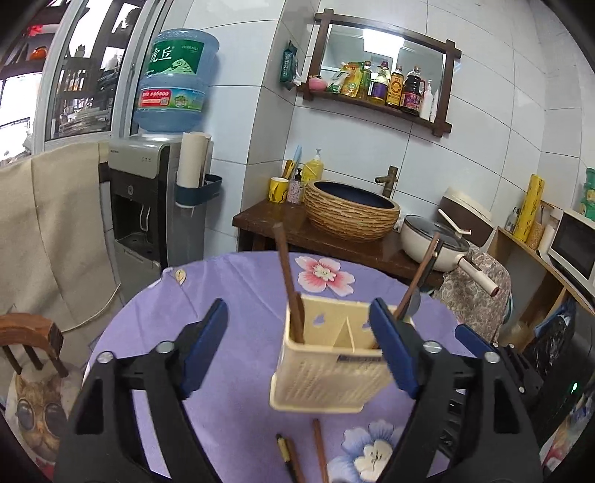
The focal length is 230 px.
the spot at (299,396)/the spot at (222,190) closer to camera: the spot at (299,396)
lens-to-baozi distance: no baozi in this image
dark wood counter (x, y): (334,245)
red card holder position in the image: can't see any red card holder
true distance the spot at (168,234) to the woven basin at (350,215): 24.6 inches
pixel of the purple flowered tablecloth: (238,290)
